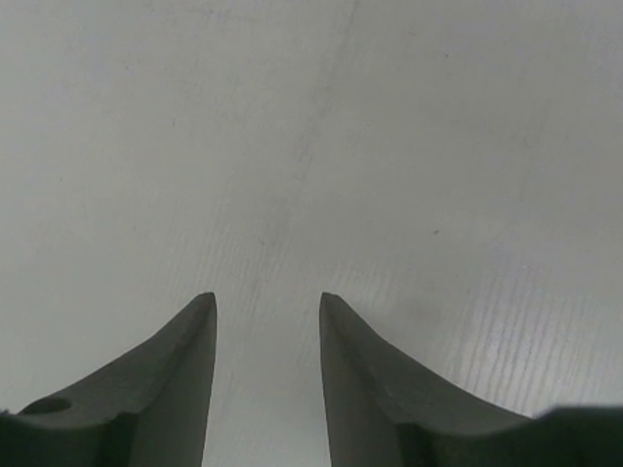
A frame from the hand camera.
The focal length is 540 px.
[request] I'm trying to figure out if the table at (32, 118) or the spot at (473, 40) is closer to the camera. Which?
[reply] spot at (473, 40)
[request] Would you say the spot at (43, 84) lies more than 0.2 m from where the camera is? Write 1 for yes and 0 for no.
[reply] 1
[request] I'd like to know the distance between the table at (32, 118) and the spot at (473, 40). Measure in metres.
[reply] 0.292
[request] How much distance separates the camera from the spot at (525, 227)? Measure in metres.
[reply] 0.290
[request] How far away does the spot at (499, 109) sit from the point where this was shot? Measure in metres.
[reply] 0.303
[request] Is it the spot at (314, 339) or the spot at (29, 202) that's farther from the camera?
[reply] spot at (29, 202)
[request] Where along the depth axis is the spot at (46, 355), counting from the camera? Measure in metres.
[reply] 0.334
